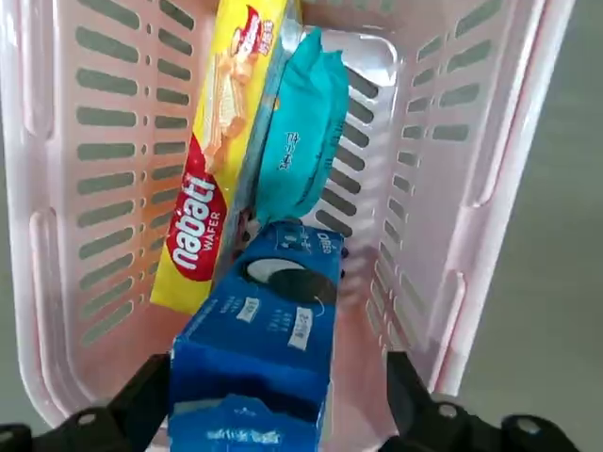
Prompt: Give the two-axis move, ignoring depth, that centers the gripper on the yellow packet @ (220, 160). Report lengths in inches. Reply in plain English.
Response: Pointing the fingers straight at the yellow packet @ (220, 160) calls for a shift of 1.4 inches to the left and 3.4 inches up.

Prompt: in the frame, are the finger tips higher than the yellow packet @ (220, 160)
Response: No.

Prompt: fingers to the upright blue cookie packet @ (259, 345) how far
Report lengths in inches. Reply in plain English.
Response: The gap from the gripper tips to the upright blue cookie packet @ (259, 345) is around 0.9 inches.

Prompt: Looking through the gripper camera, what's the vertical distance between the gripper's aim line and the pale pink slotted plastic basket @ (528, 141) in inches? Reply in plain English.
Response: The up/down move of the end effector in its own frame that lines it up with the pale pink slotted plastic basket @ (528, 141) is 3.5 inches up.

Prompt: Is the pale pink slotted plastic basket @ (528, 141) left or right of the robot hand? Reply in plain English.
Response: Measured against the claw, the pale pink slotted plastic basket @ (528, 141) lies right.

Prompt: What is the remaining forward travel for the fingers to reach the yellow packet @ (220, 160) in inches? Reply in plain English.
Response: The remaining forward travel before the fingers are even with the yellow packet @ (220, 160) is 1.9 inches.

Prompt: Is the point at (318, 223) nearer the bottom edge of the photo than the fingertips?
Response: No.

